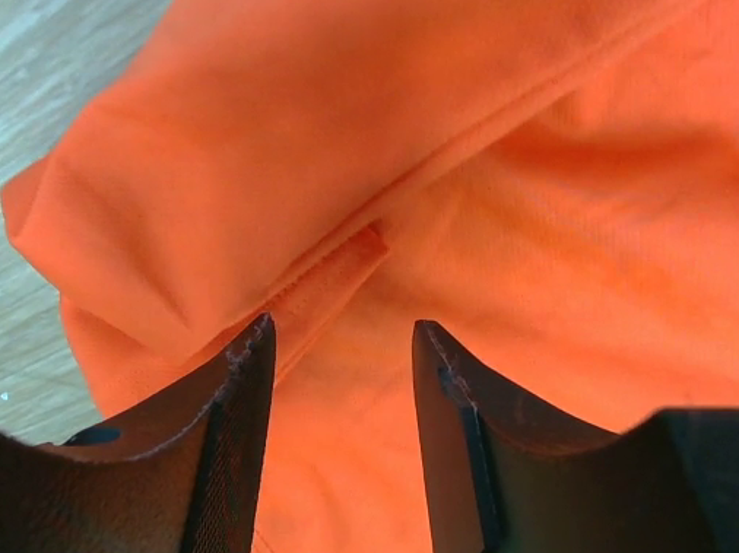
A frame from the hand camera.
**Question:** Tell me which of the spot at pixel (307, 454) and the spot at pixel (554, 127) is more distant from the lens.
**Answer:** The more distant is the spot at pixel (307, 454).

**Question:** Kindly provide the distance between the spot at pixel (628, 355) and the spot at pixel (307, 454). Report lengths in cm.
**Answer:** Around 11.6 cm, point to point.

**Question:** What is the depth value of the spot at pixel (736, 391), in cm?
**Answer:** Maybe 16.6 cm.

